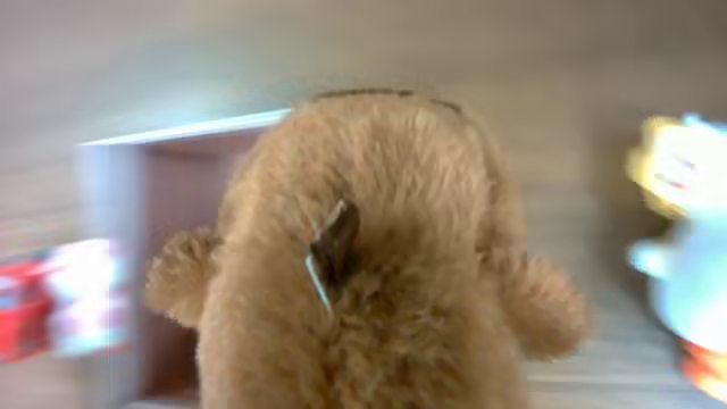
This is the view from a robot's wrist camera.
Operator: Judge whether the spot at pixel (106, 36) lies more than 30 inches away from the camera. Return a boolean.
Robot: False
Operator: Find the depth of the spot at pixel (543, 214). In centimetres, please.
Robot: Roughly 25.8 centimetres from the viewpoint.
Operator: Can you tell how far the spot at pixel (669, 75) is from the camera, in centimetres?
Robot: Roughly 23.9 centimetres from the viewpoint.
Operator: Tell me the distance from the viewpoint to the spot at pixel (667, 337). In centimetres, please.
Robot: Around 24.1 centimetres.
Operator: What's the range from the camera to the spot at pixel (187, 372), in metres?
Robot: I'd say 0.290 metres.
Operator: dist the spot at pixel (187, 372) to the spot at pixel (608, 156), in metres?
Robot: Approximately 0.350 metres.
